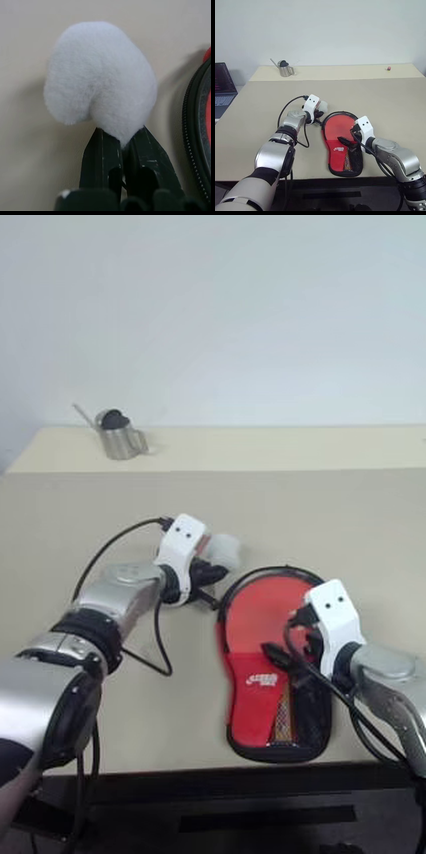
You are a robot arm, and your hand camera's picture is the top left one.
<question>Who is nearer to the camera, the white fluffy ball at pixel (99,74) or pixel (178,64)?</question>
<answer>the white fluffy ball at pixel (99,74)</answer>
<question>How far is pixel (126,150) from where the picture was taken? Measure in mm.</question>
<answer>70 mm</answer>
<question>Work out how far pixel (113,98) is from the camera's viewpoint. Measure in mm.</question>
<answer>67 mm</answer>
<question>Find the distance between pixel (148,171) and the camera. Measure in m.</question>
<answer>0.061 m</answer>
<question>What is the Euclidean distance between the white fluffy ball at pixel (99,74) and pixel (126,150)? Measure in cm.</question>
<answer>3.2 cm</answer>
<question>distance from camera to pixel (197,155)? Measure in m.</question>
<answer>0.095 m</answer>
